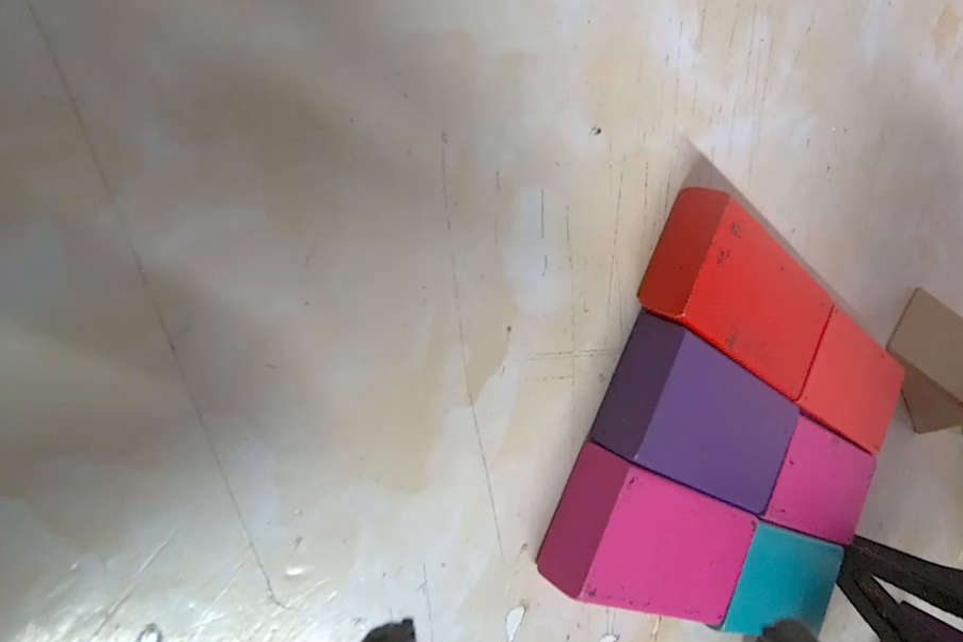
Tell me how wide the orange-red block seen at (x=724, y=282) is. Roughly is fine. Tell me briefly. About 1 in.
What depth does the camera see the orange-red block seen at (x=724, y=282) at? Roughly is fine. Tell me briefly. I'd say 6 in.
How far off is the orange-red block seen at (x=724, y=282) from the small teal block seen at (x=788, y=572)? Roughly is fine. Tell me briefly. ~4 in
